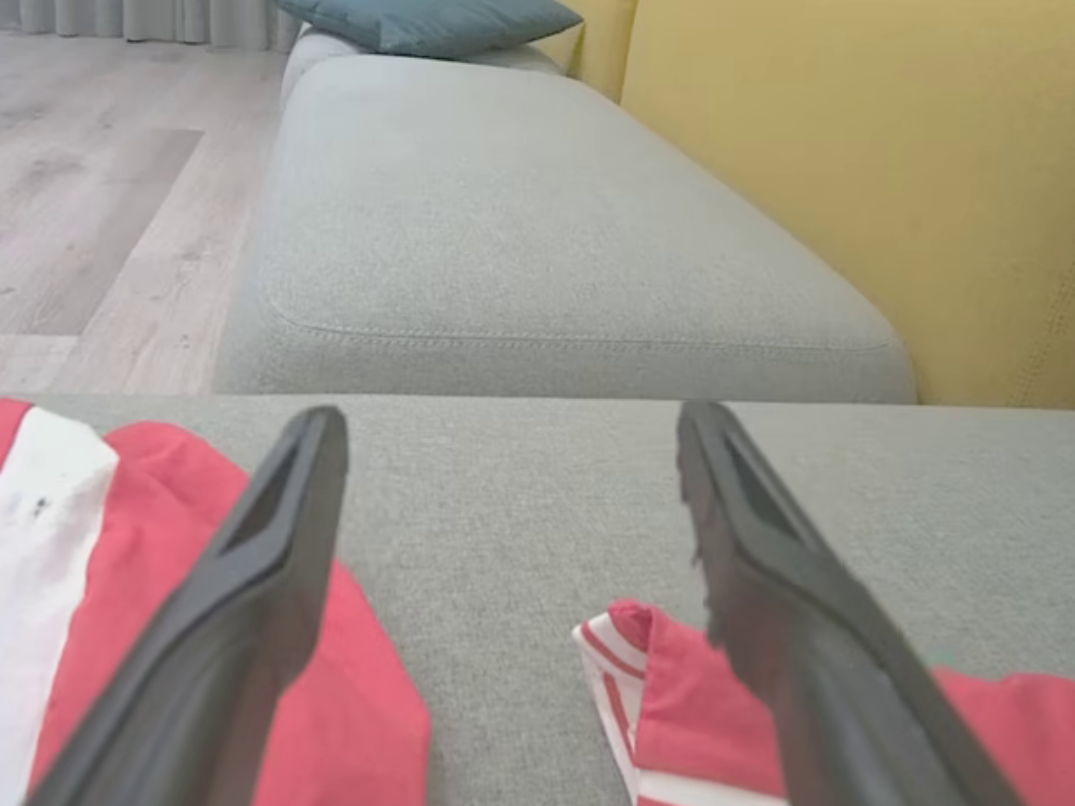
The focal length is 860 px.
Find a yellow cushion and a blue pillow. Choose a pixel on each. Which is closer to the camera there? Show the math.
Yellow cushion: pixel (1070, 114), depth ≈ 62.0 cm
Blue pillow: pixel (409, 9), depth ≈ 159.6 cm
Depths: 62.0 < 159.6
Closer to the camera: yellow cushion
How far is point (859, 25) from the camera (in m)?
0.882
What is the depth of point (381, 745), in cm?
22.7
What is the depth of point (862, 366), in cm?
69.6
